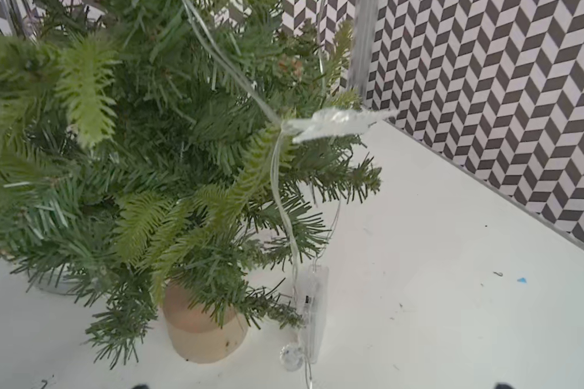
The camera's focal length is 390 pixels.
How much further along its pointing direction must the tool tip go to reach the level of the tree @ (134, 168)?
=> Roughly 0.108 m.
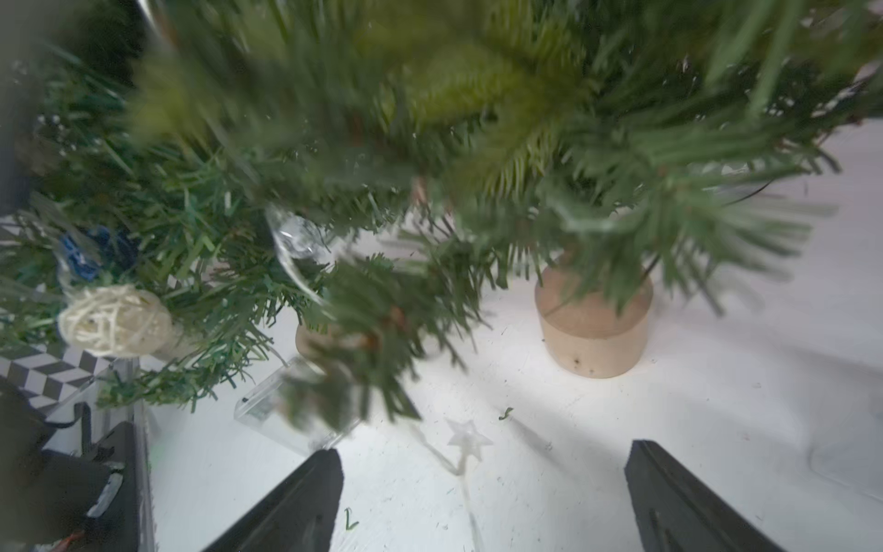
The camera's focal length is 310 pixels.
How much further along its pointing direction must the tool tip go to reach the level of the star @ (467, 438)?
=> Roughly 0.092 m.
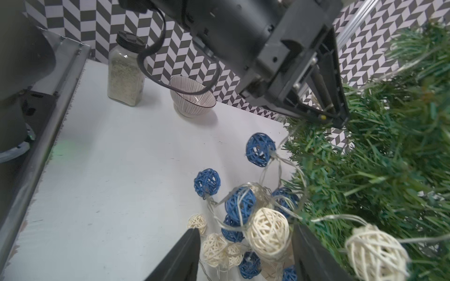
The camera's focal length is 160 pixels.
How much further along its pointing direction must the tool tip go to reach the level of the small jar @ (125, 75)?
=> Roughly 0.264 m.
